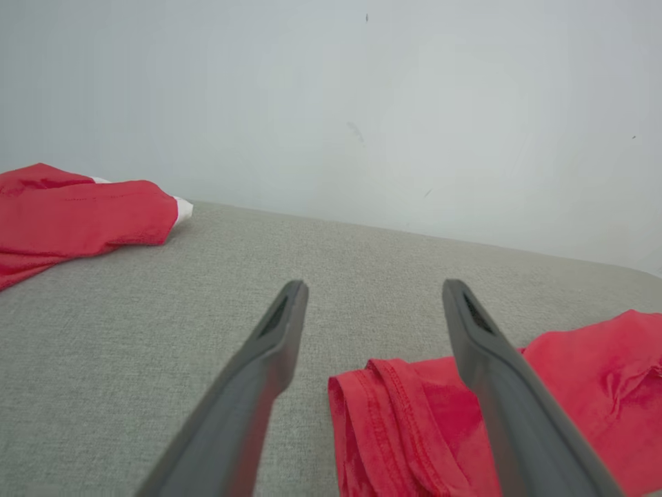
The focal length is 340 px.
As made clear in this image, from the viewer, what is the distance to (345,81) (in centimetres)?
52.8

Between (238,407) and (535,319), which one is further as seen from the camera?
(535,319)

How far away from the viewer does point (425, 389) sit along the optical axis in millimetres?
197

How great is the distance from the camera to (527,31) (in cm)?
50.1

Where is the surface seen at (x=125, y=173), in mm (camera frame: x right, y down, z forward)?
(-342, -126, 594)

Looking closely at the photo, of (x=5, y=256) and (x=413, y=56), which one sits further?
(x=413, y=56)

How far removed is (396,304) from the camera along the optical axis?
0.968 ft

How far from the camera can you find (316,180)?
0.62m

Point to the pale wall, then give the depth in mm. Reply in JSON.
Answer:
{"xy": [407, 104], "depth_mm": 554}

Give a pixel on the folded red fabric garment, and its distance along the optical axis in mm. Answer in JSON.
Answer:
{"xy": [588, 386], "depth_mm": 231}

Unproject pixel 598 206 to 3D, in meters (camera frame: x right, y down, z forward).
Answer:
(0.606, -0.094, 0.700)

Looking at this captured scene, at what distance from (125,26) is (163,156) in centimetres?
18.7

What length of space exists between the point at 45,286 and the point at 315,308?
0.19 meters

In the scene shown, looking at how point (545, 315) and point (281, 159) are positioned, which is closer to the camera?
point (545, 315)

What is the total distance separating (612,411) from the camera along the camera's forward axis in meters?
0.22

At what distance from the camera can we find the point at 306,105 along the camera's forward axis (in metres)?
0.55

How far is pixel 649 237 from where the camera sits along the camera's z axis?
0.77 metres

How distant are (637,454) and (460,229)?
1.764ft

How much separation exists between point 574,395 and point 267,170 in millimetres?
529
